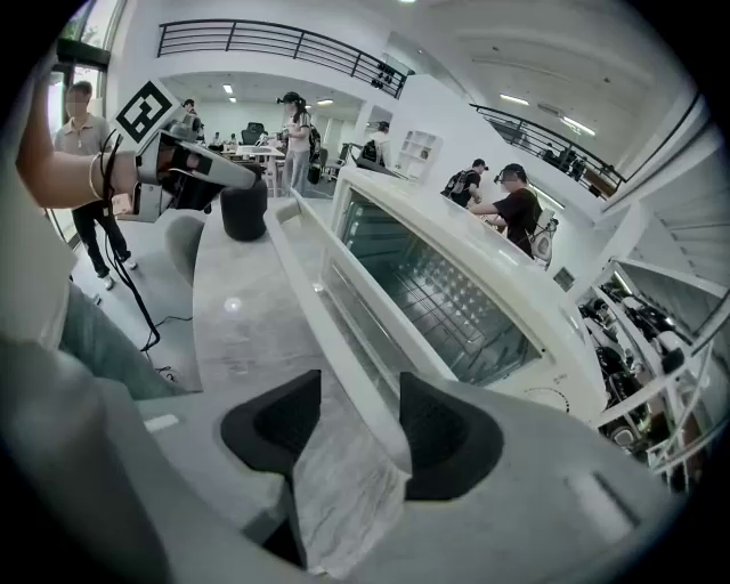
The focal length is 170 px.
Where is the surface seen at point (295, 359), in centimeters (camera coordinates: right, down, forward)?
(-11.4, 12.8, 27.8)

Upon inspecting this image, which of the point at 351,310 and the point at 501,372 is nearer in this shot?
the point at 501,372

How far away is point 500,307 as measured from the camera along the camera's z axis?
0.12 meters

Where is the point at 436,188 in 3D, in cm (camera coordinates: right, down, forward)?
(166.1, -216.3, 331.0)

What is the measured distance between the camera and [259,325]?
0.982 ft

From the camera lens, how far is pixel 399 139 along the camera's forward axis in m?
3.46

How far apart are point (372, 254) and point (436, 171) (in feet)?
13.24

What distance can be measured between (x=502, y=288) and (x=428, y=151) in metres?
4.49

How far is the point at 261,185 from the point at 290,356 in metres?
0.43

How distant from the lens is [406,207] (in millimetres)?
168

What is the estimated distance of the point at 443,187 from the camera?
10.470 feet

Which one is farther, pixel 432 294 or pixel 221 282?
pixel 432 294

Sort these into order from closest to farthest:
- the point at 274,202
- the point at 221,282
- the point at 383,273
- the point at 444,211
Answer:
the point at 444,211 → the point at 221,282 → the point at 383,273 → the point at 274,202

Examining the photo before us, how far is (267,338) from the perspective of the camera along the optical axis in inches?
11.35

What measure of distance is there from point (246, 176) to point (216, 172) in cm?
3.7

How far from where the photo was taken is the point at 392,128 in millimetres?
3455

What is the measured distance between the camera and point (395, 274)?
486 mm
